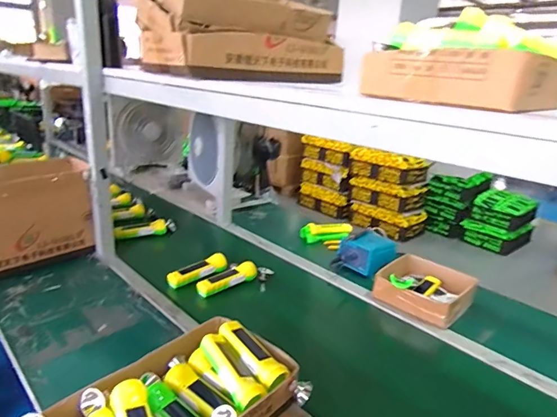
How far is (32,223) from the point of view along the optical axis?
1061mm

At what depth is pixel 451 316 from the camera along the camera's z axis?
96.6 cm

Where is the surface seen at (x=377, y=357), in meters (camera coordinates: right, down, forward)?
(0.259, 0.388, 1.073)

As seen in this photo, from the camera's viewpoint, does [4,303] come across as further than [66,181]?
No

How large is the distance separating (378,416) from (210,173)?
1063 mm

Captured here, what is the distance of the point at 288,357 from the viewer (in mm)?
736

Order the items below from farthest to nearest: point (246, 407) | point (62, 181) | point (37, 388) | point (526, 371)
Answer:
point (62, 181)
point (526, 371)
point (37, 388)
point (246, 407)

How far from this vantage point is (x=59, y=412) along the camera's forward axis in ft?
1.965

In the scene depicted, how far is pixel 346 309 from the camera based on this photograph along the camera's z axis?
1200 mm

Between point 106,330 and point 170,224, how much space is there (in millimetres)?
549

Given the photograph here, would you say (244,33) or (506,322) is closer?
(244,33)

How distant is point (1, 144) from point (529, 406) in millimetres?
2615

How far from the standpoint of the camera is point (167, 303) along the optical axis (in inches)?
39.52

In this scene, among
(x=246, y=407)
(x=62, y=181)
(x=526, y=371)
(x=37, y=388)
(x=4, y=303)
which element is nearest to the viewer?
(x=246, y=407)

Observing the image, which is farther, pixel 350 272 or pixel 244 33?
pixel 350 272

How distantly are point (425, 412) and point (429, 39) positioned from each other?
80.0 cm

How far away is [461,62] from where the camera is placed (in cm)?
47.6

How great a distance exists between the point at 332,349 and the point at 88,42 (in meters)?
1.048

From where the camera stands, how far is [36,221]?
1070 millimetres

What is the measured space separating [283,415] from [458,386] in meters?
0.449

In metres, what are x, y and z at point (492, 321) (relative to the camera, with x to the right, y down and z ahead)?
(0.528, 0.279, 1.018)

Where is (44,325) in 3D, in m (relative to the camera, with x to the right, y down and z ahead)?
(-0.511, 0.254, 0.897)

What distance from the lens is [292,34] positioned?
0.845 metres
